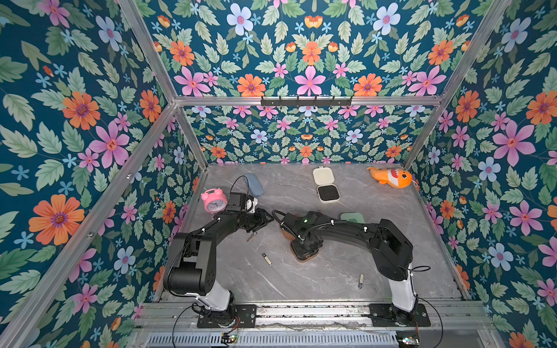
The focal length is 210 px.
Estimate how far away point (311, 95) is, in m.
0.944
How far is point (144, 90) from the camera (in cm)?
79.5
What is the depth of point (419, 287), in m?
0.815
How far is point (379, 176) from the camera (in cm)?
112.9
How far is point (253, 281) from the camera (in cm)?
84.0
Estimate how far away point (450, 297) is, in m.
0.815
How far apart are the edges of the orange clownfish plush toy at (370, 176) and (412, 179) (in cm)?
19.6
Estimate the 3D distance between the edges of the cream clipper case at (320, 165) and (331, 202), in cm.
22.5
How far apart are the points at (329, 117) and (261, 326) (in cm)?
91.9
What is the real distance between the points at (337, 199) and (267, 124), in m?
0.518
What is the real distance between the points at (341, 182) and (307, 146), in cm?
27.1
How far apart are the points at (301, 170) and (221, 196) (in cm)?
46.1
